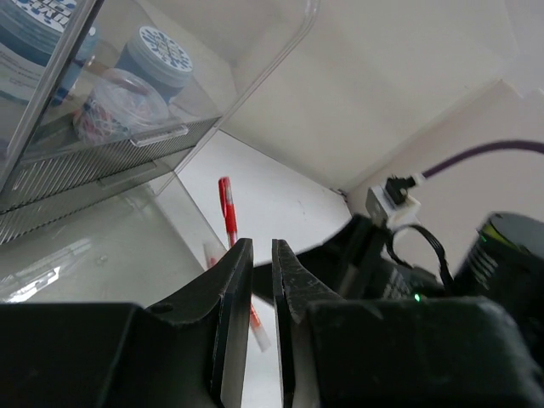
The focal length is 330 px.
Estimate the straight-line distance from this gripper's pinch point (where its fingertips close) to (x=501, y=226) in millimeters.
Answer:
154

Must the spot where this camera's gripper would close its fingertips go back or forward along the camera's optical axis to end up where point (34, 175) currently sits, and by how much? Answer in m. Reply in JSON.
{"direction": "forward", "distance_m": 0.036}

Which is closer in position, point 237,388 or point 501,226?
point 237,388

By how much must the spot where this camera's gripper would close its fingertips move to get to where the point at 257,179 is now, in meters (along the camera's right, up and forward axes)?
(-0.028, 0.077, 0.546)

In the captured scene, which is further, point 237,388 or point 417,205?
point 417,205

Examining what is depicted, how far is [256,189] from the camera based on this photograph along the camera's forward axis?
664 millimetres

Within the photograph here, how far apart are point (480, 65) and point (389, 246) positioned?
73.2cm

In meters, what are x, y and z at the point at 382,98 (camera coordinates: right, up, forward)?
(0.253, 0.261, 0.779)

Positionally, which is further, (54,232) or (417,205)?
(54,232)

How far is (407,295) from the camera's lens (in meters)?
0.245

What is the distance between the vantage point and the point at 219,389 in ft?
0.236

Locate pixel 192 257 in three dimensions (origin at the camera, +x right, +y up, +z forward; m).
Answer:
(-0.107, -0.063, 0.437)

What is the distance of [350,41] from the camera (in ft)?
2.106

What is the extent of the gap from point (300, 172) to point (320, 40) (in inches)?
14.57

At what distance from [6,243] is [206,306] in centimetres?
30.7

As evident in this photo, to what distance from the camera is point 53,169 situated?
0.196m

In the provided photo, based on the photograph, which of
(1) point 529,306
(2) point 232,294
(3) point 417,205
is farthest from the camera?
(3) point 417,205

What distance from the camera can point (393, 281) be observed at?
0.820 feet

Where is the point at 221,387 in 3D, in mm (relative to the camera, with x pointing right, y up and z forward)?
(-11, -38, 71)

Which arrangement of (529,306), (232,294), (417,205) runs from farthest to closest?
(417,205), (529,306), (232,294)

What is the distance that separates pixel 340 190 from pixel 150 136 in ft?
2.771

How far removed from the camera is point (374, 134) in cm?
87.6

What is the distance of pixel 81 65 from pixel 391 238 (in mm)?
288

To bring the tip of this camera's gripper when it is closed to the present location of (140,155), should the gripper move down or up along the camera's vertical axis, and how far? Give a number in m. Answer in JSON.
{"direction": "up", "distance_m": 0.062}

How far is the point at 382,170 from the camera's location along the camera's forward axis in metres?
1.017

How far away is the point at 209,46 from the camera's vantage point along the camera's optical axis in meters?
0.362

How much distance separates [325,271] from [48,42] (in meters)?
0.259
